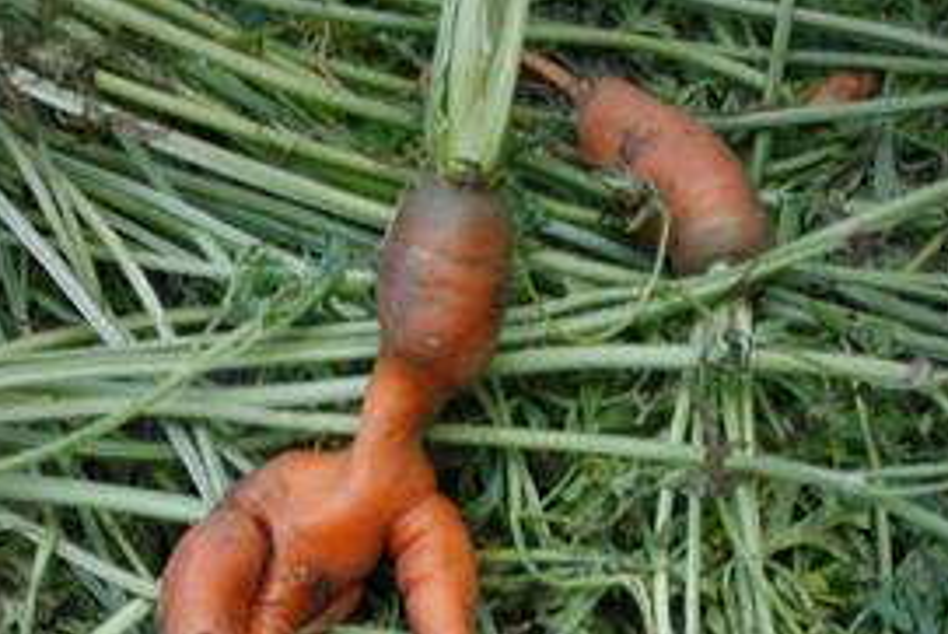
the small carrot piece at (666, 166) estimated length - 6.1 centimetres
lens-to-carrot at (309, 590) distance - 67.5 centimetres
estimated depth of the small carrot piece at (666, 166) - 69.5 centimetres
